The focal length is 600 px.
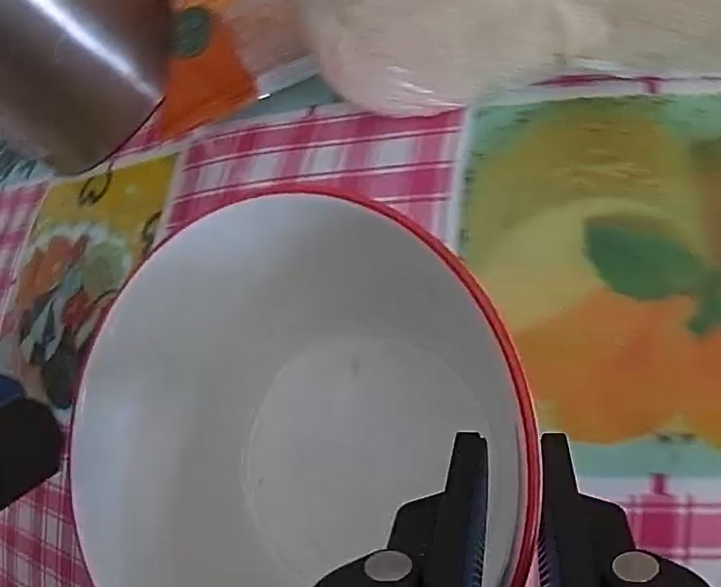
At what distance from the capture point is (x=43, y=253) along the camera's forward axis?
28.3 centimetres

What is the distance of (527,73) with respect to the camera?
16.4 centimetres

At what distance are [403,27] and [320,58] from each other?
32mm

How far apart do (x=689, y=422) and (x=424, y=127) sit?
0.123 m

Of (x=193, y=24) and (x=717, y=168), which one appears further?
(x=193, y=24)

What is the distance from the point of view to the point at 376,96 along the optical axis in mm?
183

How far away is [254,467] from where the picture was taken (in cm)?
16.4

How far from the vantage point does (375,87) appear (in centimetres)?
17.8

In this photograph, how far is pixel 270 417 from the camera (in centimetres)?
16.8

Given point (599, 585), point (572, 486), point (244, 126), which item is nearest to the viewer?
point (599, 585)

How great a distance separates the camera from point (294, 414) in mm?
167

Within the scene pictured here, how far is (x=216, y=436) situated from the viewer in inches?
6.37

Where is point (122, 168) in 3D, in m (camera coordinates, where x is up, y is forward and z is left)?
(0.059, 0.273, 0.119)

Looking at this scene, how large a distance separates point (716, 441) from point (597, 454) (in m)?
0.030

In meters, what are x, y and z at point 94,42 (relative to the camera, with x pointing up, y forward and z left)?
(0.111, 0.239, 0.127)

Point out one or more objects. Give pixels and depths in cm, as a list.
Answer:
- bowl [297, 415]: 16.6 cm

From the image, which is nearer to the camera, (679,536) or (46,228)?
(679,536)

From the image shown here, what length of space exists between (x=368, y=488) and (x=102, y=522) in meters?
0.072
